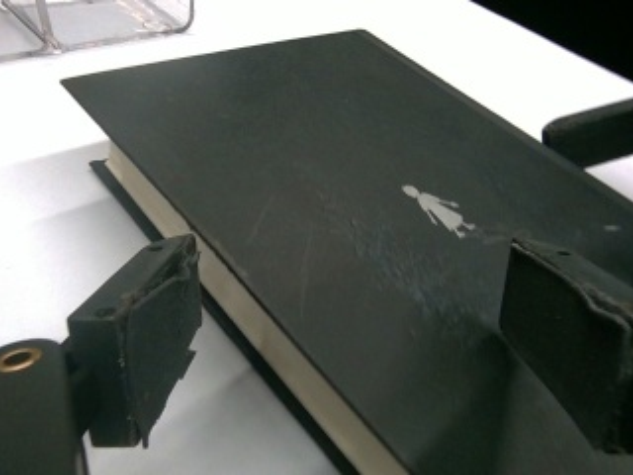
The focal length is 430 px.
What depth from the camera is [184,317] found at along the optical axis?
90 mm

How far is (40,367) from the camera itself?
0.061 m

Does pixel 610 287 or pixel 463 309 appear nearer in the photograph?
pixel 610 287

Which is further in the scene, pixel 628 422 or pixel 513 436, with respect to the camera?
pixel 513 436

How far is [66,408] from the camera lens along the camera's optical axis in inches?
2.14

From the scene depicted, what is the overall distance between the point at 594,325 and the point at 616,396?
0.037 feet

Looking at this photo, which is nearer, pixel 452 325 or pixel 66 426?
pixel 66 426

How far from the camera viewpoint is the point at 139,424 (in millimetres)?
71

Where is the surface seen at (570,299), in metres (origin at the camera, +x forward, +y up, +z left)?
(0.079, -0.011, -0.046)

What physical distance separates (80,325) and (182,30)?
0.348 m

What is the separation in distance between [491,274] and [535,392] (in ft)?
0.155

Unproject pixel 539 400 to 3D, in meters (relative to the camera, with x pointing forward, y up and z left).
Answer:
(0.125, -0.048, -0.065)

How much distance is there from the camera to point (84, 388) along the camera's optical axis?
2.52 inches

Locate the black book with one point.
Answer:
(355, 196)

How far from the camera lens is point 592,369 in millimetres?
74

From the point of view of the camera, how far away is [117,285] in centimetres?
7.5

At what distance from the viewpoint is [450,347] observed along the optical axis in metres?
0.135
